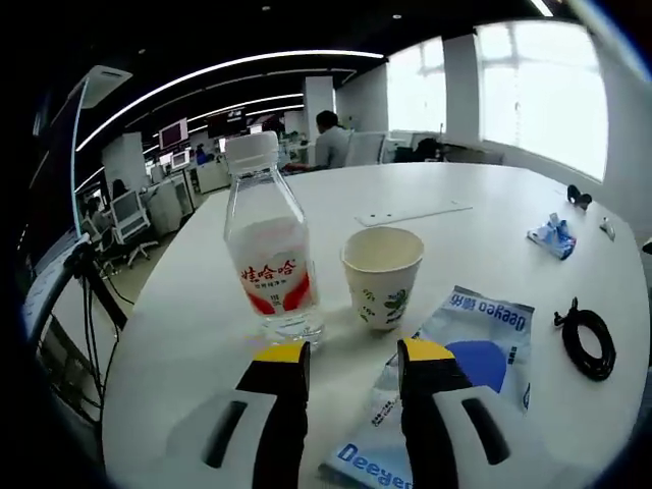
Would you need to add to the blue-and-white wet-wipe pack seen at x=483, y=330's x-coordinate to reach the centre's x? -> no
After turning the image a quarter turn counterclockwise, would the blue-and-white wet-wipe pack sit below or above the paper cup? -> above
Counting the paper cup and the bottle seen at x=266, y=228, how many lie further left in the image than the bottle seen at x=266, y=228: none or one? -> none
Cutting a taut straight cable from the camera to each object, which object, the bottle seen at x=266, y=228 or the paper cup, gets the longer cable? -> the paper cup
